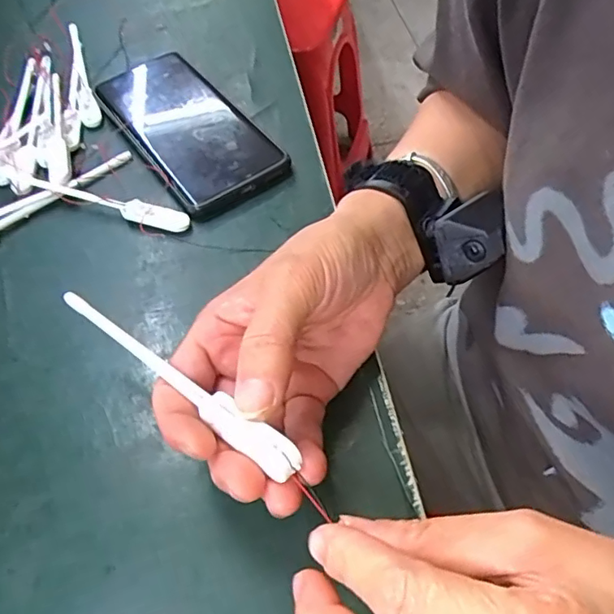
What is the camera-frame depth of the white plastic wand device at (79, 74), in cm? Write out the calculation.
Edge pixels: (68, 25), (97, 127)
True size parallel to the image plane ≈ 8.6 cm
Size in the image = sqrt((97 - 68)^2 + (127 - 25)^2) = 106 px
Focal length ≈ 560 px
Distance = focal length * true size / size in the image = 560 * 8.6 / 106 = 45.4 cm
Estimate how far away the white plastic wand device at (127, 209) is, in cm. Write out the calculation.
Edge pixels: (19, 180), (190, 226)
True size parallel to the image plane ≈ 11.3 cm
Size in the image = sqrt((190 - 19)^2 + (226 - 180)^2) = 177 px
Distance = focal length * true size / size in the image = 560 * 11.3 / 177 = 35.8 cm
